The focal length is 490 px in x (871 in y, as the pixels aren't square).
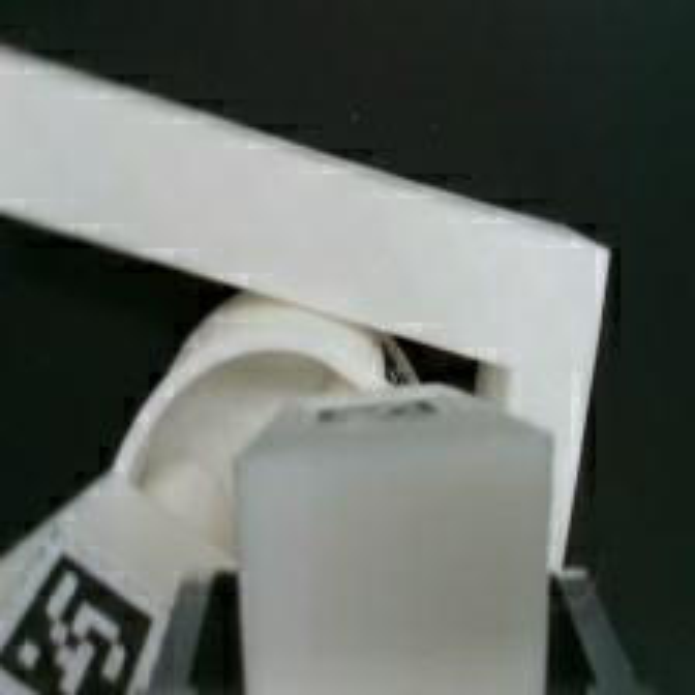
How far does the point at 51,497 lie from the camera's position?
0.158 meters

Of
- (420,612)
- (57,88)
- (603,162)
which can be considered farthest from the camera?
(603,162)

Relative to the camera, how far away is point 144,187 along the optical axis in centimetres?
11.6

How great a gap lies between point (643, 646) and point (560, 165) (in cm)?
9.4

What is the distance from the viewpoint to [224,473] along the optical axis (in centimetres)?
14.4

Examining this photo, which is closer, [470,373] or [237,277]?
[237,277]

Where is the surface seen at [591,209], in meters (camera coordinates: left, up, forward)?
(-0.069, 0.022, 0.142)

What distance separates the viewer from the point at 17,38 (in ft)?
0.455

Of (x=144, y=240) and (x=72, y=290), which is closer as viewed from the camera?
(x=144, y=240)

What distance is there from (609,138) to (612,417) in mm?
47

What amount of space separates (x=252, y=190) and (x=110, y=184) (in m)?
0.034

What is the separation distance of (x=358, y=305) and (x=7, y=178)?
0.277 feet

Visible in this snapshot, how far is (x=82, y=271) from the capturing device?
147mm

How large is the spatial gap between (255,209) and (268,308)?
0.015m

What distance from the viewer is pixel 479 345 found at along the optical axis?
0.391 ft

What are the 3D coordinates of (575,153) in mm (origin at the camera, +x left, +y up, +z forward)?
(-64, 30, 140)

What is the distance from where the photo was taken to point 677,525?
0.155 m

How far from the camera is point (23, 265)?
0.148 meters

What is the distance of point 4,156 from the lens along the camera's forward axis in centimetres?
11.5

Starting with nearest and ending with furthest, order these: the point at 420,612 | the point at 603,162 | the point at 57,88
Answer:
the point at 420,612 < the point at 57,88 < the point at 603,162

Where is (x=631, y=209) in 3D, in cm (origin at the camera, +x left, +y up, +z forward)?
(-8.0, 2.2, 14.2)

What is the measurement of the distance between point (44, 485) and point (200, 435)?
58mm

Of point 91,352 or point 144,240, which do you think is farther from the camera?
point 91,352
